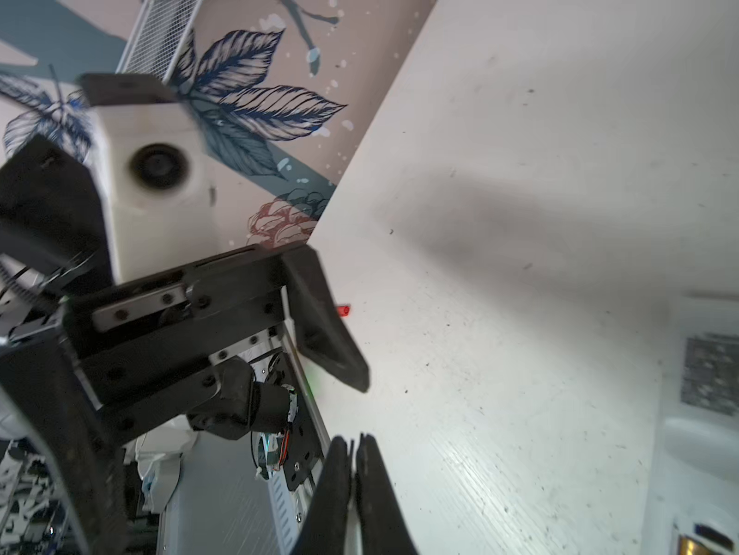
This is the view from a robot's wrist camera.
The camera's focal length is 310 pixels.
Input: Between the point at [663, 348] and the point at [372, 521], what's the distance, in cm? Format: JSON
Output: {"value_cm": 22.6}
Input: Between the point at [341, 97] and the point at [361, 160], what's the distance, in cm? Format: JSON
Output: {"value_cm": 15.0}
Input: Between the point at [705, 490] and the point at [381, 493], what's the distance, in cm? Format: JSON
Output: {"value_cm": 18.8}
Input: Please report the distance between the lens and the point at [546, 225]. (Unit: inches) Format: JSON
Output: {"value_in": 11.0}
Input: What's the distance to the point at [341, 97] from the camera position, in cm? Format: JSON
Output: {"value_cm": 62.5}
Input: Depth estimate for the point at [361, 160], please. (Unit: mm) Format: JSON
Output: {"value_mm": 581}
